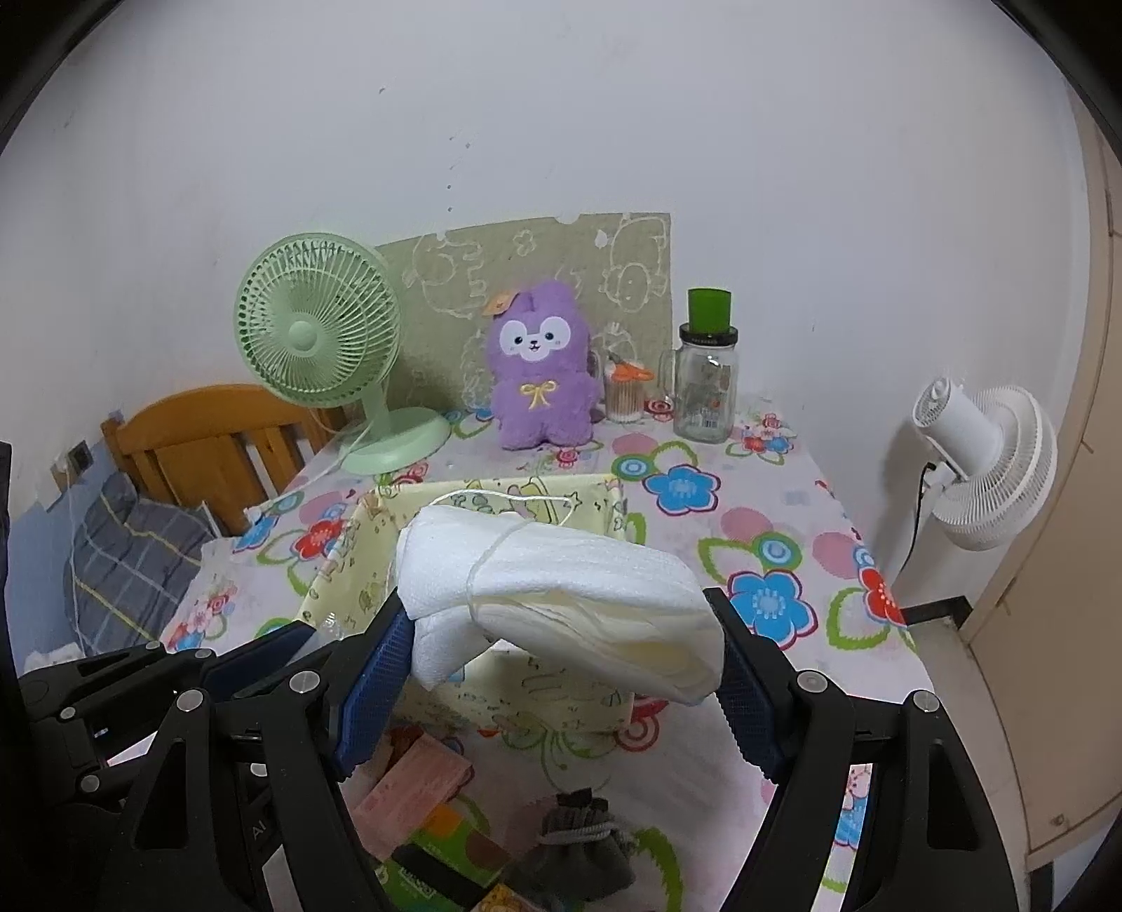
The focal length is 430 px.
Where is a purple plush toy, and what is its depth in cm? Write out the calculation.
Pixel: (543, 397)
Edges: (491, 368), (587, 361)
Apparent span = √((587 - 491)² + (368 - 361)²) = 96 px
Real span ≈ 12.5 cm
Depth = focal length · real span / apparent span = 430 · 12.5 / 96 = 56.0 cm
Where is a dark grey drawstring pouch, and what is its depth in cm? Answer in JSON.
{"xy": [597, 847], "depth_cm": 15.6}
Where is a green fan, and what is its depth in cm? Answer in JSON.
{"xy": [317, 318], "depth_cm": 38.5}
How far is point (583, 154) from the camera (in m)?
0.457
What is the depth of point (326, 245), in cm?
35.7
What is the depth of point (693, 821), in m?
0.183
